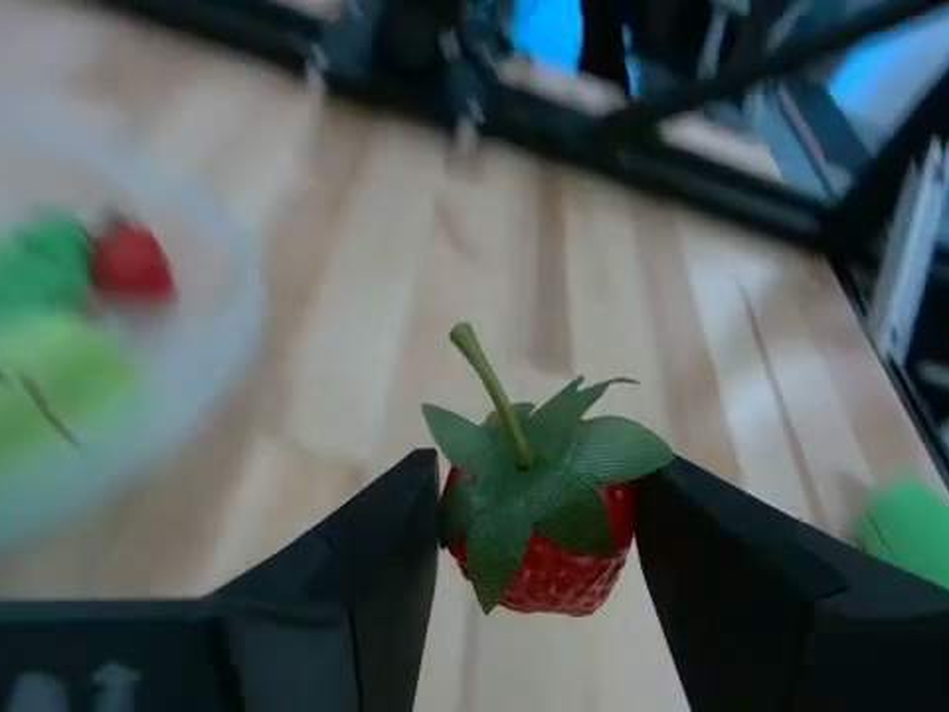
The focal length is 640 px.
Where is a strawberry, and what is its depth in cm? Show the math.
Pixel: (131, 260)
Opposite edges: (130, 299), (138, 225)
Span in pixels = √((138 − 130)² + (299 − 225)²) = 74 px
Physical span ≈ 3.0 cm
Depth = focal length × physical span / span in pixels = 640 × 3.0 / 74 = 25.9 cm
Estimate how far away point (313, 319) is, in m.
0.30
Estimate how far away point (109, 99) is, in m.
0.36
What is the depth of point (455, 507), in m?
0.10
